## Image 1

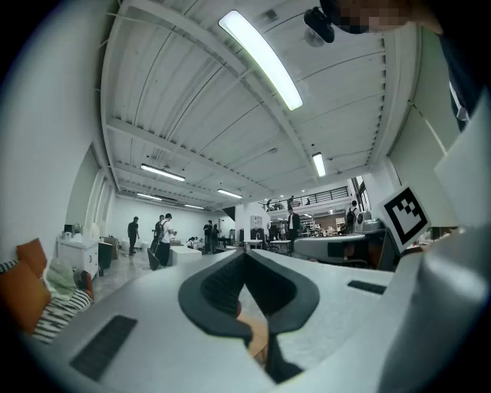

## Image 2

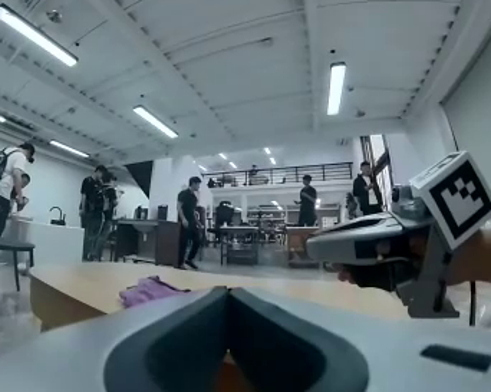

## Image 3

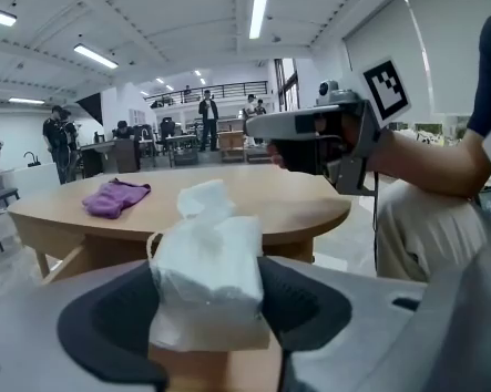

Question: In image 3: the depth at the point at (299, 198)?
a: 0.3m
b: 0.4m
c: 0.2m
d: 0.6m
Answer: a

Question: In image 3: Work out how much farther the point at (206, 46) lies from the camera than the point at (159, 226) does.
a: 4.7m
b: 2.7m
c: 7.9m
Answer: b

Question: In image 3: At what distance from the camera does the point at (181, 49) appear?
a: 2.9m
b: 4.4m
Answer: a

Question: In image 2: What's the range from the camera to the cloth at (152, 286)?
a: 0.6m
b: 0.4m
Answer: b

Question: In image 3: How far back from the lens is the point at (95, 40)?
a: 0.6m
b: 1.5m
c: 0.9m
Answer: b

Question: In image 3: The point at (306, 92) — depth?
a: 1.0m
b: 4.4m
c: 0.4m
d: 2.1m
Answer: b

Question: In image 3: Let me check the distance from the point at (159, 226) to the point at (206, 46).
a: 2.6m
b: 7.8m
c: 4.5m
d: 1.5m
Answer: c

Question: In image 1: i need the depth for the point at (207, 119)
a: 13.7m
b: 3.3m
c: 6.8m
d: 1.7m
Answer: d

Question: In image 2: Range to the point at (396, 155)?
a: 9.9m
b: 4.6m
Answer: b

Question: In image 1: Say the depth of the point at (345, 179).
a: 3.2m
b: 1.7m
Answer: a

